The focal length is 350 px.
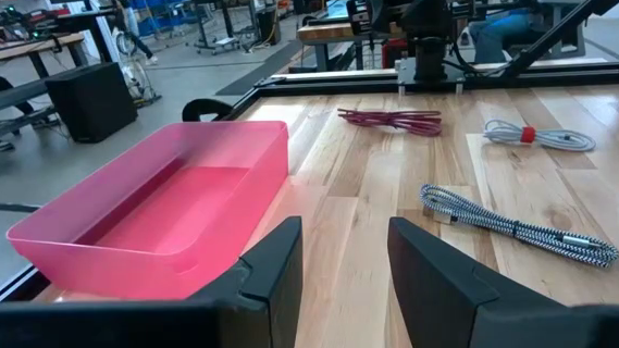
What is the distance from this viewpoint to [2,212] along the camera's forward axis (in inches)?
89.03

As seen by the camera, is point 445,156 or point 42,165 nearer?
point 445,156

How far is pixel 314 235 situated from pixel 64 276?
8.76 inches

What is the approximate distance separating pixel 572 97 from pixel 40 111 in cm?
402.1

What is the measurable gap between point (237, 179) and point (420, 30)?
41.6cm

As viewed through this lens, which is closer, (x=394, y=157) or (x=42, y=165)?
(x=394, y=157)

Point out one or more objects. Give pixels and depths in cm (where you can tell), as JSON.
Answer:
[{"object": "pink bin", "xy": [157, 209], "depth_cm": 42.7}, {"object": "dark red cable", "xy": [391, 119]}]

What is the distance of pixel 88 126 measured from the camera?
3023 mm

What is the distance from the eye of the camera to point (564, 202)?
1.102ft

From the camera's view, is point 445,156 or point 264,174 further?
point 445,156

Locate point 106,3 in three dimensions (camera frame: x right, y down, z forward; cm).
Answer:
(-211.7, -177.6, 371.5)

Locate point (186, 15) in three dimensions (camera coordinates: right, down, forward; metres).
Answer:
(-1.657, -2.139, 4.793)

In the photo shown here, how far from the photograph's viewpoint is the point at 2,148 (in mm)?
3156

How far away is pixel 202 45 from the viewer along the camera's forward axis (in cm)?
504.0

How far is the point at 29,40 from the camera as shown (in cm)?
313.5

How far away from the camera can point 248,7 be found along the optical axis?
15.696ft

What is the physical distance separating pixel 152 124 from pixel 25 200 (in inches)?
46.42

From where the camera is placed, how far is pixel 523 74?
63.1 centimetres
